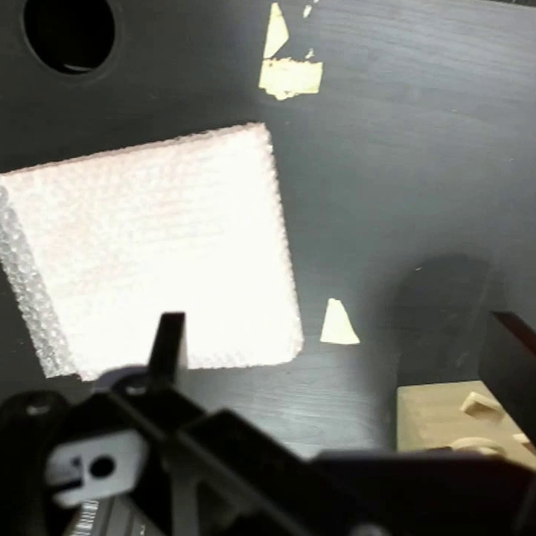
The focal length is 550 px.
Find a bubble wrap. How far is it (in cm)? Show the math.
Location: (137, 233)
Opposite edges: (12, 288), (287, 239)
Span in the image = √((287 - 12)² + (288 - 239)²) = 279 px
True span ≈ 26.6 cm
Depth = focal length · true span / span in the image = 550 · 26.6 / 279 = 52.4 cm
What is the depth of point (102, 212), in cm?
48.8
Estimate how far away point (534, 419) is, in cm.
13.4
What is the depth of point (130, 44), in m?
0.45
